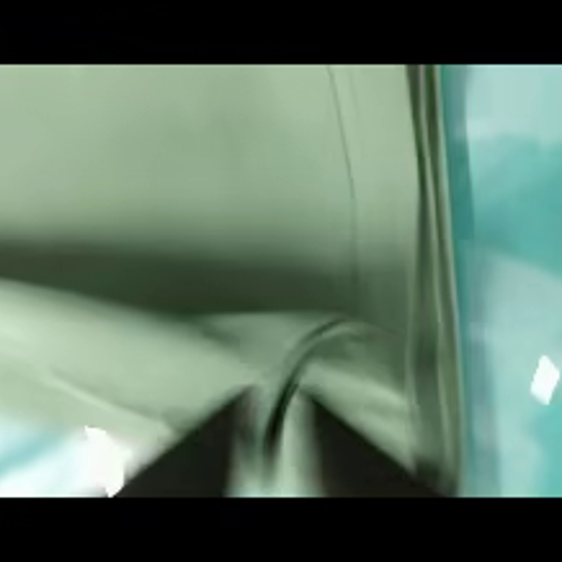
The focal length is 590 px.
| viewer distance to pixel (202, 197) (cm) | 21 |
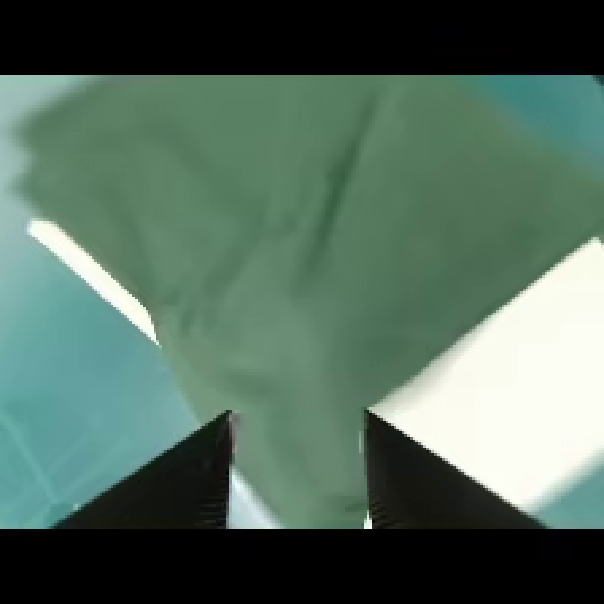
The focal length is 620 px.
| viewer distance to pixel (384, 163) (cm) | 40 |
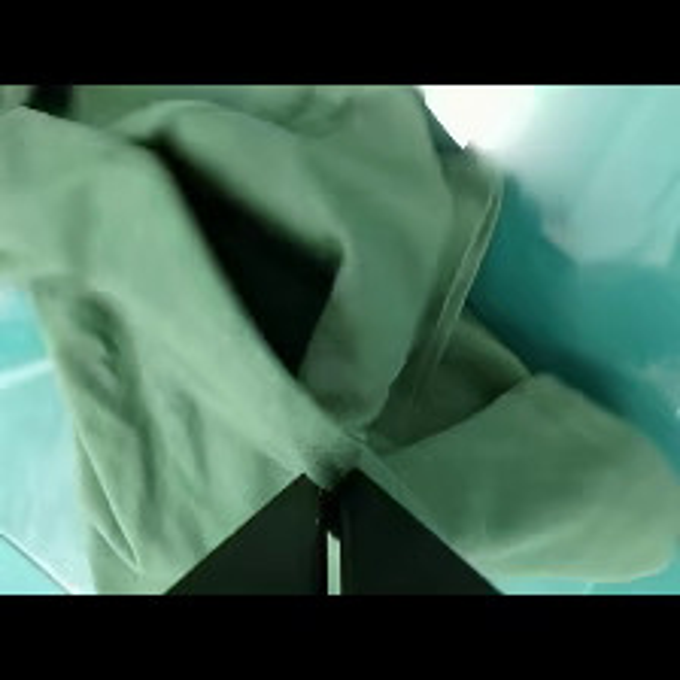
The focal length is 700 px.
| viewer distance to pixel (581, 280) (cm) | 26 |
